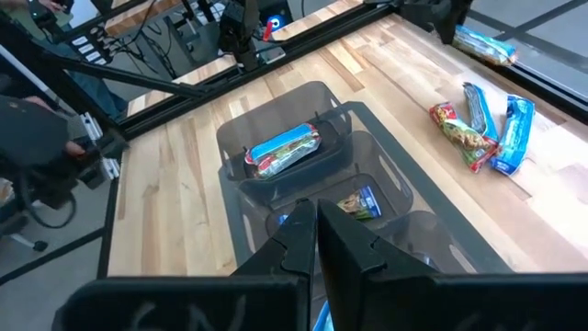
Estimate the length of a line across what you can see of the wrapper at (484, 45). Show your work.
True size ≈ 3.4 cm
Edge pixels: (480, 57), (488, 37)
Size in the image = √((488 - 480)² + (57 - 37)²) = 22 px
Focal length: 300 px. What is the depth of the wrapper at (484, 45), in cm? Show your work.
Depth = focal length · true size / size in the image = 300 · 3.4 / 22 = 46.4 cm
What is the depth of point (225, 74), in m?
0.739
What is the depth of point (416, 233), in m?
0.327
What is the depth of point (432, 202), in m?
0.390
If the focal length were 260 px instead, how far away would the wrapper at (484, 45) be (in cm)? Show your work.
Depth = focal length · true size / size in the image = 260 · 3.4 / 22 = 40.2 cm
